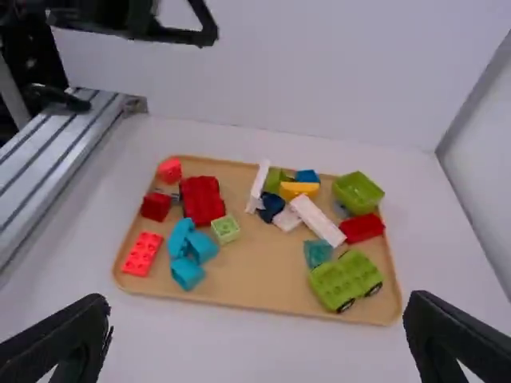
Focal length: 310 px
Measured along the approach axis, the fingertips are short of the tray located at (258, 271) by 270 mm.
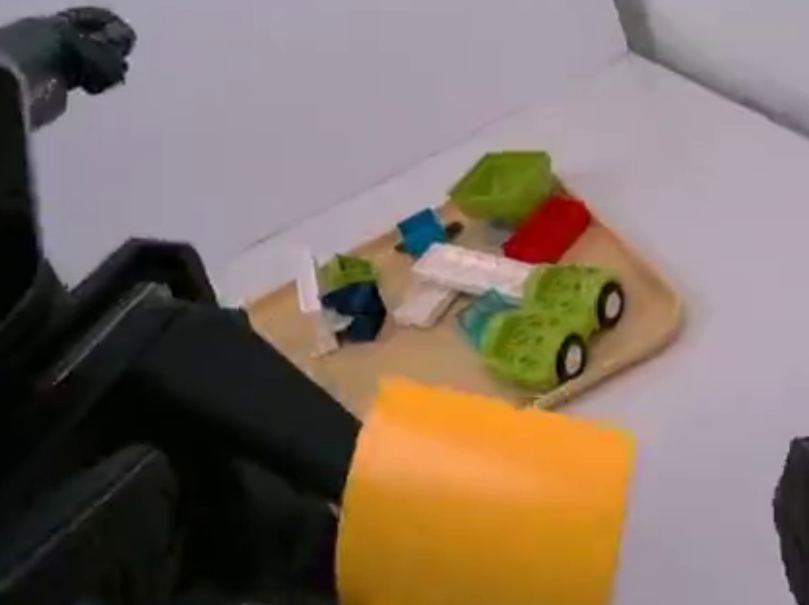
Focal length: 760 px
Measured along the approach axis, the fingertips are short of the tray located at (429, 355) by 355 mm.
